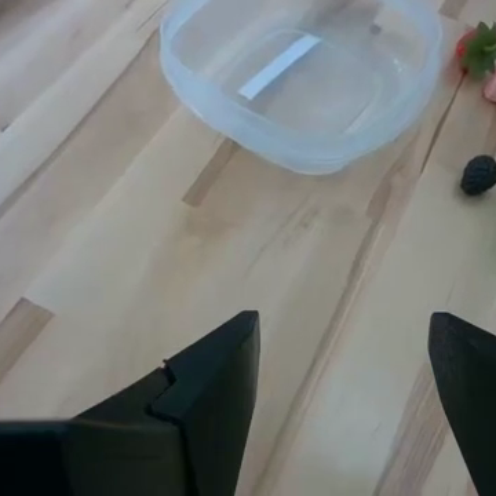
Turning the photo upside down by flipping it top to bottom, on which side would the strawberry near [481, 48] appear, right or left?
right

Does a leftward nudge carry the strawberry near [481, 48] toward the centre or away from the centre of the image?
toward the centre

